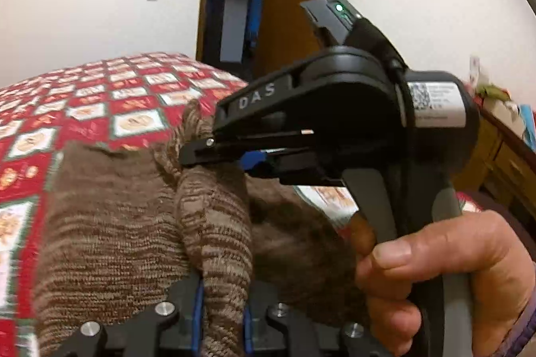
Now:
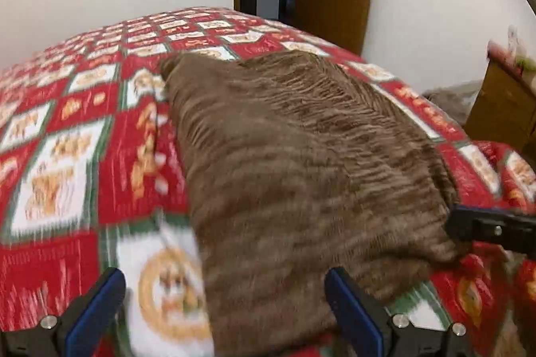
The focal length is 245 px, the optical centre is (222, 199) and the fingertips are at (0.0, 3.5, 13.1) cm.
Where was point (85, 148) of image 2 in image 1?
[12, 230]
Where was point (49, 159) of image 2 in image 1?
out of view
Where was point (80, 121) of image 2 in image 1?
[12, 197]
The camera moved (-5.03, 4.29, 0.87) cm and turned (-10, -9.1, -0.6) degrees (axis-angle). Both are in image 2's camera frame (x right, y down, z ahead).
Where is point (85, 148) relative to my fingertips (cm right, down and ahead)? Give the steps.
In image 1: (12, 230)
Lens distortion: too large to triangulate
Estimated depth ≈ 18.8 cm
Right of the camera ≈ -12.1 cm
Down from the camera ≈ -4.5 cm
From the fingertips = (right, down, depth) - fingertips = (-12.1, -4.5, 18.8) - (0.0, 3.5, 13.1) = (-12.1, -8.0, 5.7) cm
Between the fingers? no
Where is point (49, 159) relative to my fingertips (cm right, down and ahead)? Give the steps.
In image 1: out of view, so can't triangulate
Estimated depth ≈ 18.2 cm
Right of the camera ≈ -15.9 cm
Down from the camera ≈ -3.7 cm
From the fingertips = (right, down, depth) - fingertips = (-15.9, -3.7, 18.2) - (0.0, 3.5, 13.1) = (-15.9, -7.2, 5.1) cm
Between the fingers? no
